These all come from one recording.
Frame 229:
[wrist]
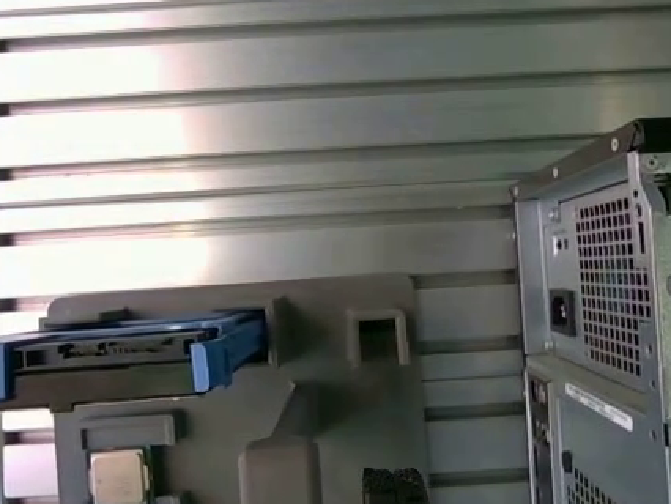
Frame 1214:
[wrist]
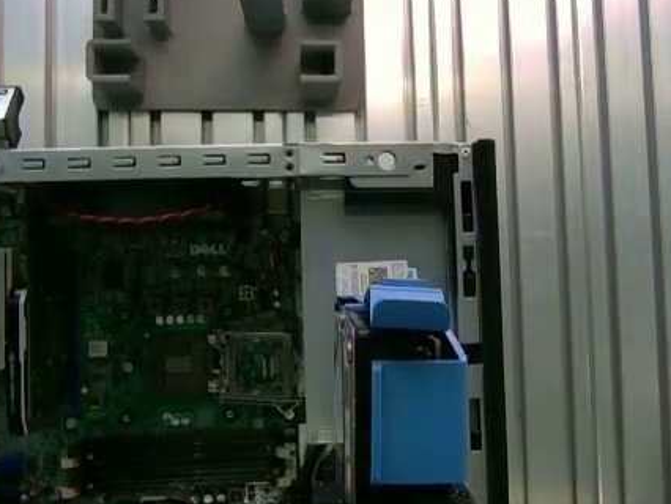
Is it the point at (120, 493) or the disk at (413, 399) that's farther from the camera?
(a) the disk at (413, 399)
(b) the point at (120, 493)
(b) the point at (120, 493)
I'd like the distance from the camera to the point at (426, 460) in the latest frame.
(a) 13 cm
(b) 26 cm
(a) 13 cm
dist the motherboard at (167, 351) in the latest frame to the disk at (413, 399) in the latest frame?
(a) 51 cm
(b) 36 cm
(b) 36 cm
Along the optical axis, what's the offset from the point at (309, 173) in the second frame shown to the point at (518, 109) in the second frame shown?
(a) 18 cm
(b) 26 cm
(a) 18 cm
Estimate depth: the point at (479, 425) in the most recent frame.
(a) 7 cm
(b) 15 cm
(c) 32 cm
(c) 32 cm
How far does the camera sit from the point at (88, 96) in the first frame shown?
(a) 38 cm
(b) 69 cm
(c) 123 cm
(a) 38 cm
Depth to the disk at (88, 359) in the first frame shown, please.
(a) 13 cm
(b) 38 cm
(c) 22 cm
(c) 22 cm
